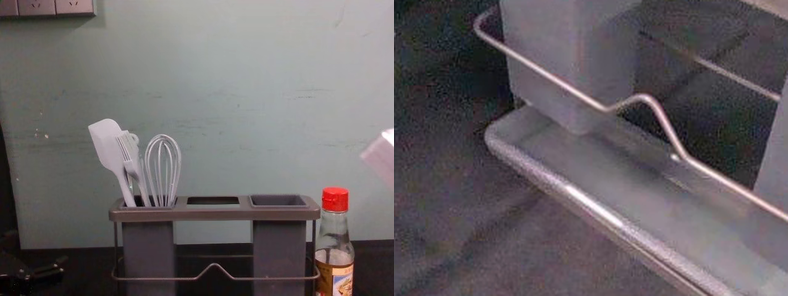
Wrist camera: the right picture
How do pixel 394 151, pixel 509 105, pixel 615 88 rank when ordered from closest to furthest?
pixel 615 88
pixel 394 151
pixel 509 105

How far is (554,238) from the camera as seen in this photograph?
313 mm

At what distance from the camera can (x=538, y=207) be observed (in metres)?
0.330

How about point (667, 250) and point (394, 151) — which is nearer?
point (667, 250)

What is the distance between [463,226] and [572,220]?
0.060 meters

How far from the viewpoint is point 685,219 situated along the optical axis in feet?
1.042

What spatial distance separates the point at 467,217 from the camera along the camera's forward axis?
1.058 ft

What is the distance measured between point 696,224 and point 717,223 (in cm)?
1.1

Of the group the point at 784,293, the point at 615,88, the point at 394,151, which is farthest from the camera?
the point at 394,151

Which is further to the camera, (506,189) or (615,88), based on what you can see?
(506,189)

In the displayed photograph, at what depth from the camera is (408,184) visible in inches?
13.38

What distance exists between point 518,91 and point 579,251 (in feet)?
0.309

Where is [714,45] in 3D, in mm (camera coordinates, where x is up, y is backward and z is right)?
(75, -455, 92)

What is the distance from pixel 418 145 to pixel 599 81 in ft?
0.444

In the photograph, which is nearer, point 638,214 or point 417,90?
point 638,214

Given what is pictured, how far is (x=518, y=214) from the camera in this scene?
32.5cm

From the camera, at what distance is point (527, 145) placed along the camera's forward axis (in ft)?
1.162

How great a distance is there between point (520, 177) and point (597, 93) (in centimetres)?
8.1

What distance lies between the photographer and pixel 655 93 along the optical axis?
0.420 m

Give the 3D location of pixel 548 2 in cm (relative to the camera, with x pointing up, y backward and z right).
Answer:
(6.4, -27.1, -1.9)

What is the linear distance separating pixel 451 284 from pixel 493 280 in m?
0.021

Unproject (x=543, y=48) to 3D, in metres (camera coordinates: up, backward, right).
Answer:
(0.047, -0.289, -0.023)

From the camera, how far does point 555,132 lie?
366mm
